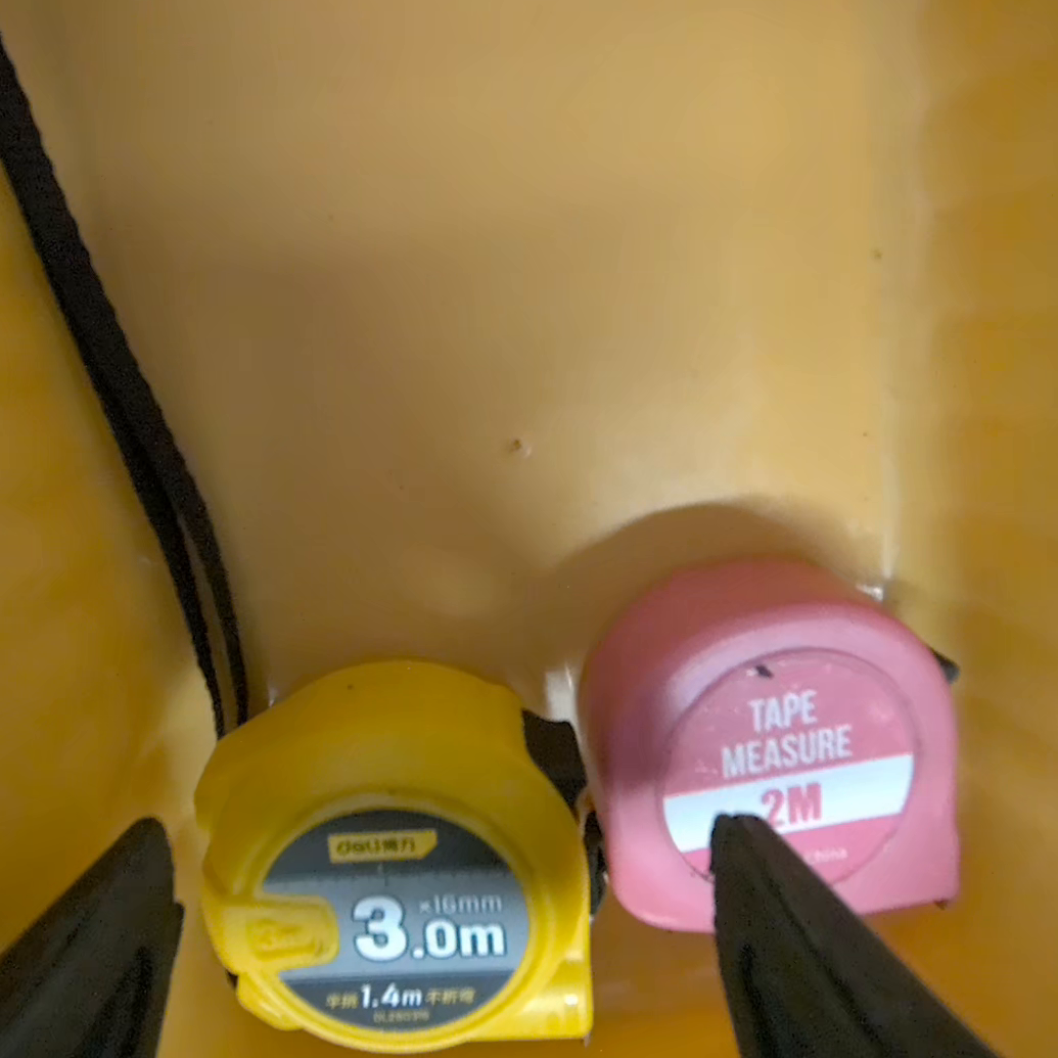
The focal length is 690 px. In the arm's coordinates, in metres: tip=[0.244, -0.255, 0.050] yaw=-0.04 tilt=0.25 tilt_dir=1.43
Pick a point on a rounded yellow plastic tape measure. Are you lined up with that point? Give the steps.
Rounded yellow plastic tape measure: at (395, 900)
Spot straight below the gripper: (436, 852)
Error right in the picture ~ -0.006 m
Error up in the picture ~ -0.007 m
Picture right, in the arm's axes = (cos(yaw), sin(yaw)) = (cos(-0.04), sin(-0.04)) = (0.999, -0.040)
Picture up, in the arm's axes = (-sin(yaw), cos(yaw)) = (0.040, 0.999)
Move = error right * picture right + error up * picture up = -0.006 * (0.999, -0.040) + (-0.007) * (0.040, 0.999) = (-0.006, -0.007) m
Target = tip + move = (0.244, -0.255) + (-0.006, -0.007) = (0.238, -0.262) m
Length of the move = sqrt((-0.006)**2 + (-0.007)**2) = 0.009 m
Lined up (within 0.02 m)? 0.009 < 0.02, so yes
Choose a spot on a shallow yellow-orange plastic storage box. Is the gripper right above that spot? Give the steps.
Shallow yellow-orange plastic storage box: at (640, 227)
Spot straight below the gripper: (436, 852)
Error right in the picture ~ 0.034 m
Error up in the picture ~ 0.081 m
Picture right, in the arm's axes = (cos(yaw), sin(yaw)) = (cos(-0.04), sin(-0.04)) = (0.999, -0.040)
Picture up, in the arm's axes = (-sin(yaw), cos(yaw)) = (0.040, 0.999)
Move = error right * picture right + error up * picture up = 0.034 * (0.999, -0.040) + 0.081 * (0.040, 0.999) = (0.037, 0.080) m
Target = tip + move = (0.244, -0.255) + (0.037, 0.080) = (0.281, -0.175) m
Length of the move = sqrt(0.037**2 + 0.080**2) = 0.088 m
Lined up (within 0.02 m)? 0.088 >= 0.02, so no
